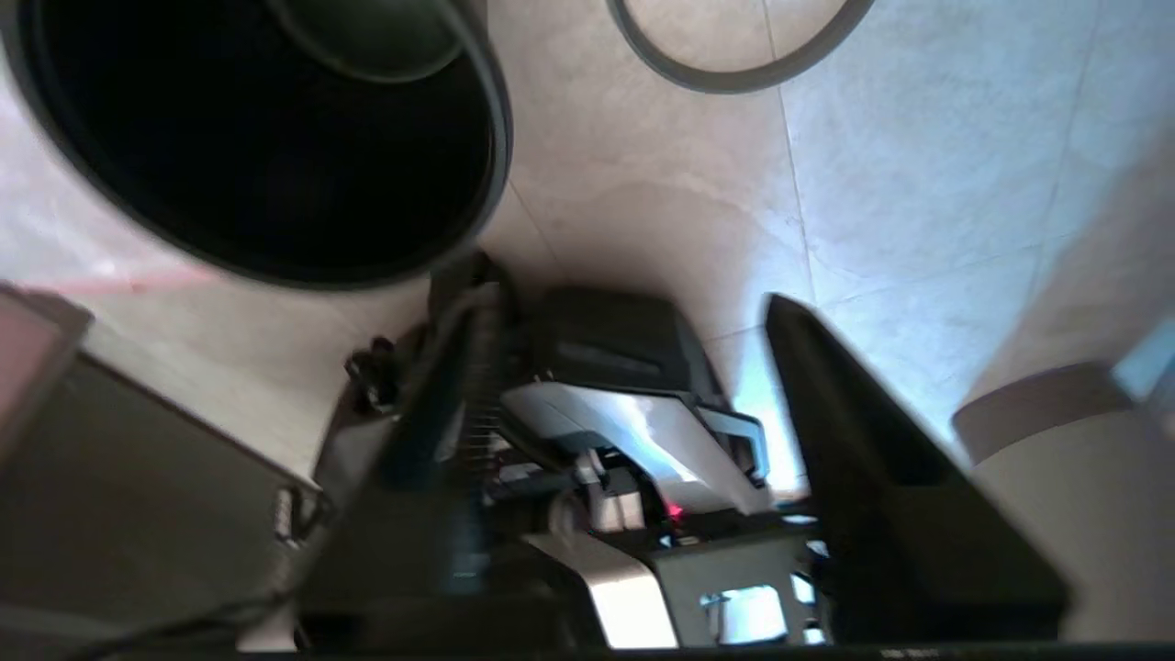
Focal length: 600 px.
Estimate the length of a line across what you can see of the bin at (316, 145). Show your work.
Physical span ≈ 26.1 cm
Edge pixels: (55, 145), (511, 145)
Span in pixels = 511 − 55 = 456 px
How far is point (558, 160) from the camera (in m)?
0.656
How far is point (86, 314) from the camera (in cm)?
77.9
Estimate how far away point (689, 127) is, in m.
0.648
